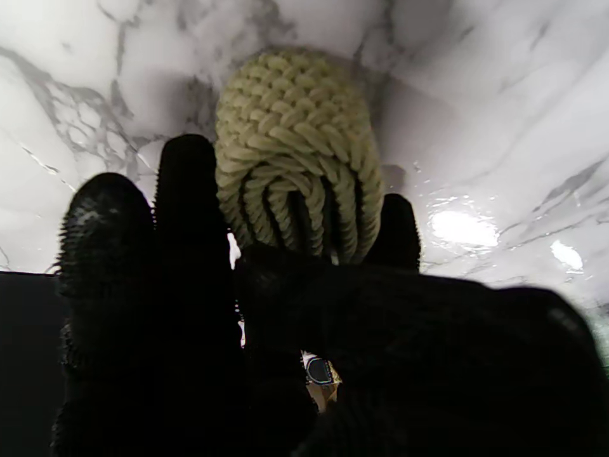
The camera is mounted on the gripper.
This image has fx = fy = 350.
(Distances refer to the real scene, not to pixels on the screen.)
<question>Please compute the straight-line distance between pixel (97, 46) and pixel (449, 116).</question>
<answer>about 10.0 cm</answer>
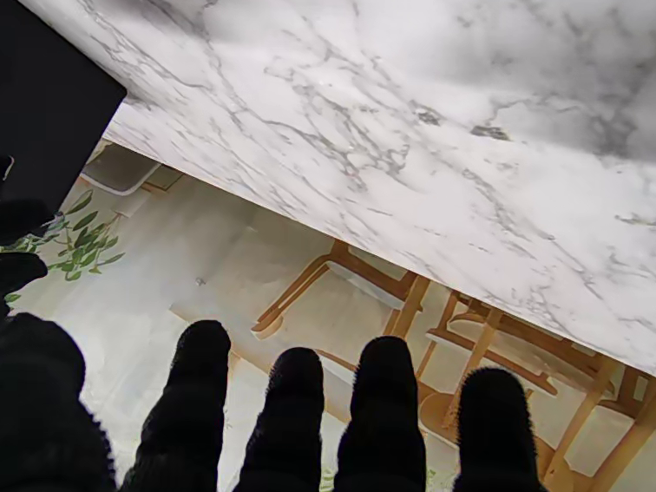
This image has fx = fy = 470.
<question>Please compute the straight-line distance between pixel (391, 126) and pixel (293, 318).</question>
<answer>about 46.9 cm</answer>
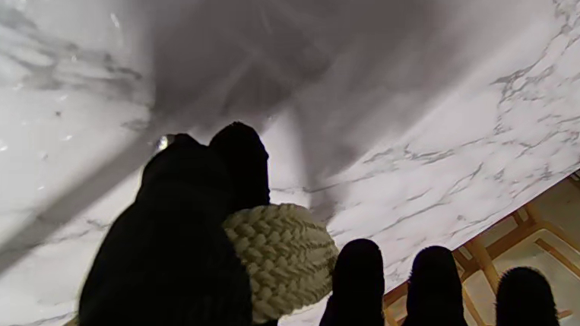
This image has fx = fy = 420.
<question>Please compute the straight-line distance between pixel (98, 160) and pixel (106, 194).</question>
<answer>about 1.8 cm</answer>
